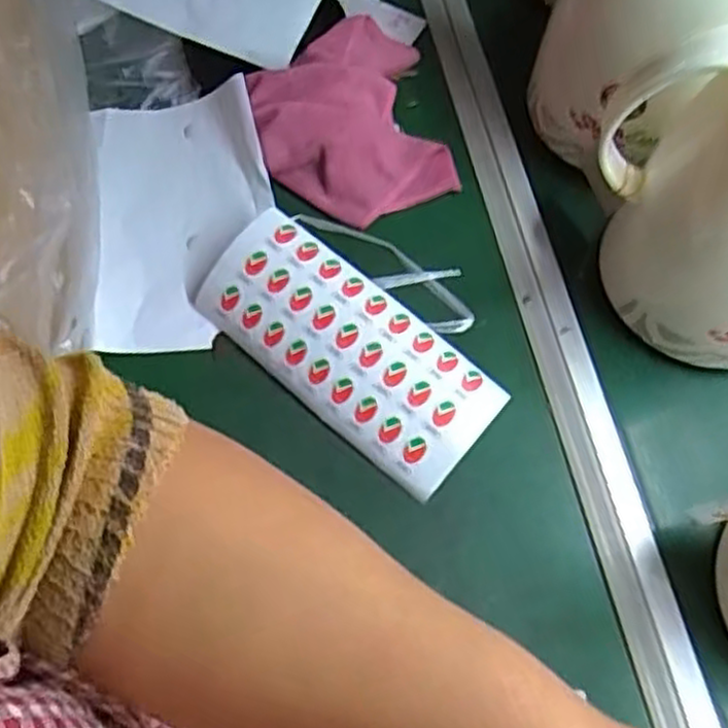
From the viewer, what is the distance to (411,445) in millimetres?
545

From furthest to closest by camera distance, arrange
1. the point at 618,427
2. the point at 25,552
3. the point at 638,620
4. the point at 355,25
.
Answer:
the point at 355,25 → the point at 618,427 → the point at 638,620 → the point at 25,552

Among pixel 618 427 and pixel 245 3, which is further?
pixel 245 3

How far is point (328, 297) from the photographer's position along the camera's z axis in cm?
56.8

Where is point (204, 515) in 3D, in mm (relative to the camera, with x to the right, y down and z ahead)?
(-51, 48, 247)

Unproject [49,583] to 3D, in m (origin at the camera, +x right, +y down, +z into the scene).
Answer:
(-0.098, 0.068, 0.242)

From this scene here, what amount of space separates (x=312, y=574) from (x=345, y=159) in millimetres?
437

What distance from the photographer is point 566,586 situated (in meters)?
0.53

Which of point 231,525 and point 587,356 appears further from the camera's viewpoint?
point 587,356

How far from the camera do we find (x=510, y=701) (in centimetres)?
22.9

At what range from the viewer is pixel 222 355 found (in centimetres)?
59.7

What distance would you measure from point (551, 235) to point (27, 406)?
1.540 feet

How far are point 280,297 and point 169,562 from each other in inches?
13.75

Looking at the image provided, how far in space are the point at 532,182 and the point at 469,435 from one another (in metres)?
0.23

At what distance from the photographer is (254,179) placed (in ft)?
2.08

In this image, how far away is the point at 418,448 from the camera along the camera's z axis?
544 mm

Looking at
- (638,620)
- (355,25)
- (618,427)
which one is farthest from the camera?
(355,25)

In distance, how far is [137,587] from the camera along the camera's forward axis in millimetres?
239

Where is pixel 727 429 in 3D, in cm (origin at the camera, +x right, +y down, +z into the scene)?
(26.6, 4.8, 57.5)

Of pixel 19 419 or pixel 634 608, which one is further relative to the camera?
pixel 634 608

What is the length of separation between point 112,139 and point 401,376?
335mm

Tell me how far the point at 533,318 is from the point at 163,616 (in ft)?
1.39

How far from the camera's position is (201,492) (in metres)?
0.25
